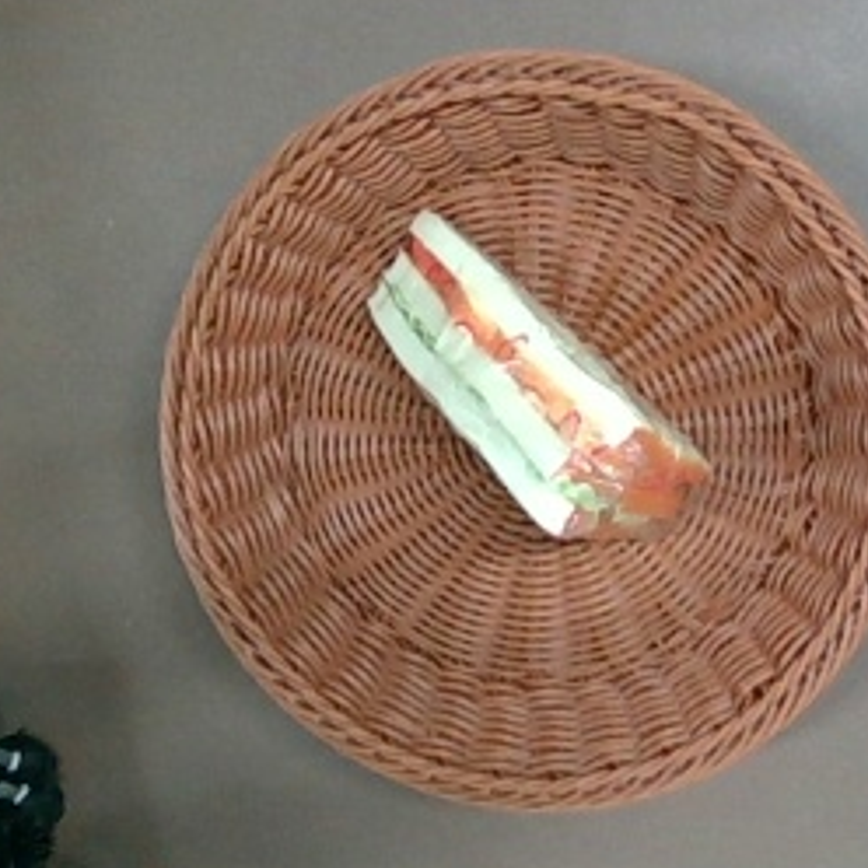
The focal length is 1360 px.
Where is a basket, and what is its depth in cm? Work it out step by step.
Position in the image: (306, 565)
Opposite edges: (539, 54), (539, 810)
Size in pixels = 810 - 54 = 756 px
True size ~ 29.5 cm
Distance from the camera = focal length * true size / size in pixels = 1360 * 29.5 / 756 = 53.1 cm
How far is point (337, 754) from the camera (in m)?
0.606
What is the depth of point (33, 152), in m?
0.569
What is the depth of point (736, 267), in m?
0.552
